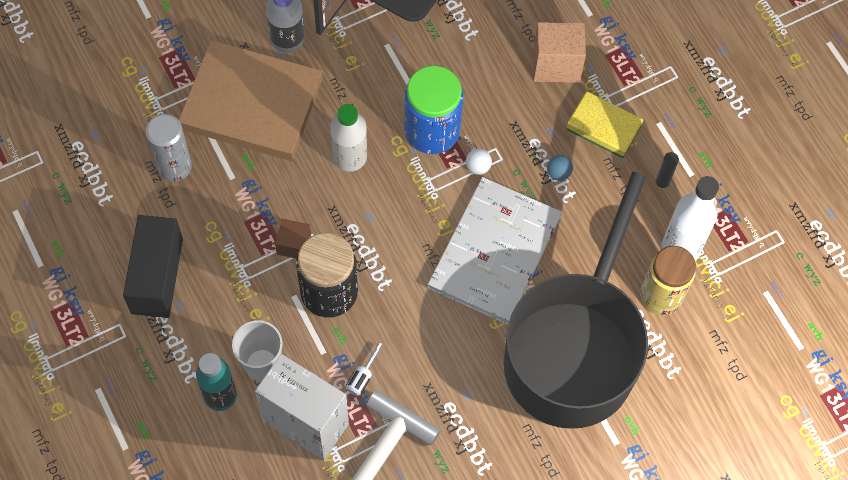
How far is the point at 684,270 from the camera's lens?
2345mm

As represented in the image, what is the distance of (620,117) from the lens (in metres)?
2.55

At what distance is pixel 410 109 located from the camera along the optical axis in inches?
96.29

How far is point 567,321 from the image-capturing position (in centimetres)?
244.9

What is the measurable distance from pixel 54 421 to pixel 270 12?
0.70 meters

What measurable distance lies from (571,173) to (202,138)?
573mm

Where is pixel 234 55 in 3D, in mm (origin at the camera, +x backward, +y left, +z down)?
(-2579, 297, -289)

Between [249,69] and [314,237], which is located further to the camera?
[249,69]

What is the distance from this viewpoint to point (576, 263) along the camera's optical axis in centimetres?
248.8

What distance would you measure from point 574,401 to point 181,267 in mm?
619

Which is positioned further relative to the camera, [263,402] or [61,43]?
[61,43]

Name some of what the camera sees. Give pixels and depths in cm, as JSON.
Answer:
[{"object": "block", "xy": [153, 266], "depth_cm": 238.5}, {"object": "box", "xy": [302, 406], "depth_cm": 224.0}]

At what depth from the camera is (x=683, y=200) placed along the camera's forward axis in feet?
7.75

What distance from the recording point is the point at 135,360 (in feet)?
7.93

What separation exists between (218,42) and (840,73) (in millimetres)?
987

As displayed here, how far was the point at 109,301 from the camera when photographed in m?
2.45

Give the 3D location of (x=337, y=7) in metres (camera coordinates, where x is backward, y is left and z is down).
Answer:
(-2.486, 0.131, -0.351)
